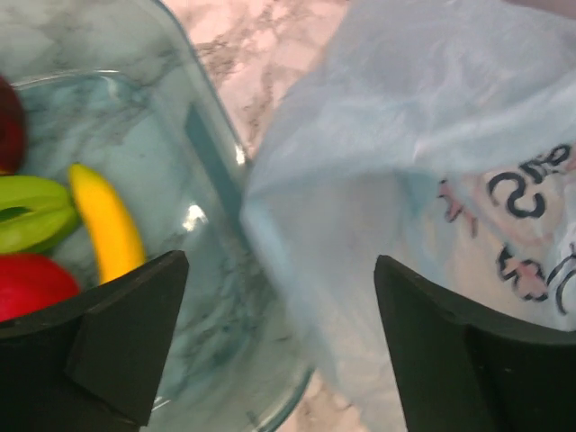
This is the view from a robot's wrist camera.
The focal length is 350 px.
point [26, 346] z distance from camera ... 6.2 centimetres
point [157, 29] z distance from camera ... 34.7 centimetres
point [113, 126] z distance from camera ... 31.9 centimetres
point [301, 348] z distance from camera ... 34.2 centimetres
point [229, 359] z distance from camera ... 31.8 centimetres
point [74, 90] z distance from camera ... 31.3 centimetres
